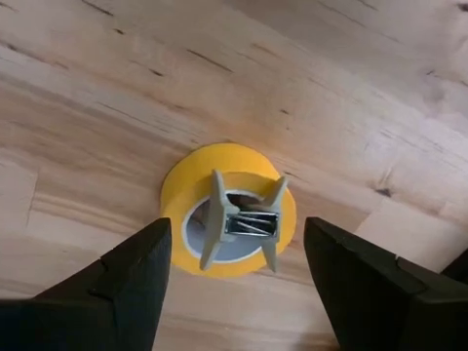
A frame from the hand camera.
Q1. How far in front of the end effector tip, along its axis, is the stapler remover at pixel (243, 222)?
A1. The fingertips would draw level with the stapler remover at pixel (243, 222) after a forward move of 10 mm.

